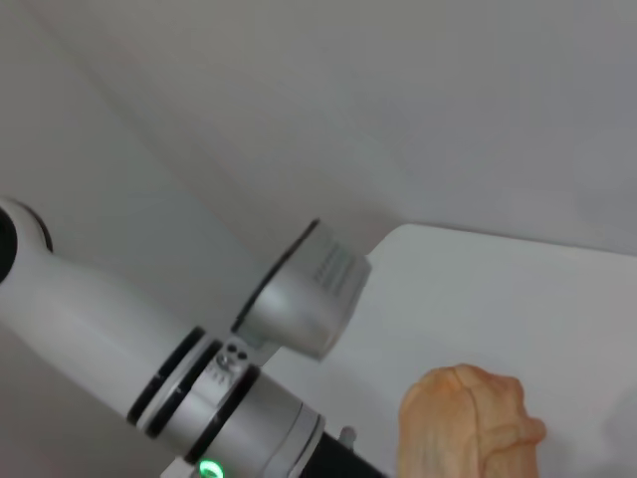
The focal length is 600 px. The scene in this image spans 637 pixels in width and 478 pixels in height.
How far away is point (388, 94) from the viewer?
0.615m

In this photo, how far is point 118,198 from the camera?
1142 mm

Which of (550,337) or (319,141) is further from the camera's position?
(319,141)

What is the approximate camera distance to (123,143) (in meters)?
1.122

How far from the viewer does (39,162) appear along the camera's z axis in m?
1.052

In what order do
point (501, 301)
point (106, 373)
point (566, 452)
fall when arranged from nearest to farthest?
1. point (106, 373)
2. point (566, 452)
3. point (501, 301)

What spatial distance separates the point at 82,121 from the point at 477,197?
745 mm

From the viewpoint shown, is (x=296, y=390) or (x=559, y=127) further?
(x=296, y=390)

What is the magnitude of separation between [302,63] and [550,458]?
1.520 feet

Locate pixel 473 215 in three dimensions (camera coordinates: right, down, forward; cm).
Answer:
(17.0, -2.9, 69.4)

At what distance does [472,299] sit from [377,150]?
0.681 feet

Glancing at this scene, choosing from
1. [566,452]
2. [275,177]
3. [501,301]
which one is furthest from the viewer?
[275,177]

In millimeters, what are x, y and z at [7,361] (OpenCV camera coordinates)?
(-575, 220, 1101)

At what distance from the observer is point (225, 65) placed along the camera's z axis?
2.570ft

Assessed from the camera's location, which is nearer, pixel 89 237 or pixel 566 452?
pixel 566 452

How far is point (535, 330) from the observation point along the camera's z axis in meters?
0.545

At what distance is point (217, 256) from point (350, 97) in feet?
2.307

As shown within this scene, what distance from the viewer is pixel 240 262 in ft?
4.335

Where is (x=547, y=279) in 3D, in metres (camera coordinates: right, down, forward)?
(0.216, 0.038, 0.588)

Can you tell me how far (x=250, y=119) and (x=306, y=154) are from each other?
9.9 centimetres

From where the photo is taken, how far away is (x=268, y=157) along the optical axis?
0.917 metres

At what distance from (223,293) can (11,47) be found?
0.612 meters

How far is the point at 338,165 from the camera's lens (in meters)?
0.800
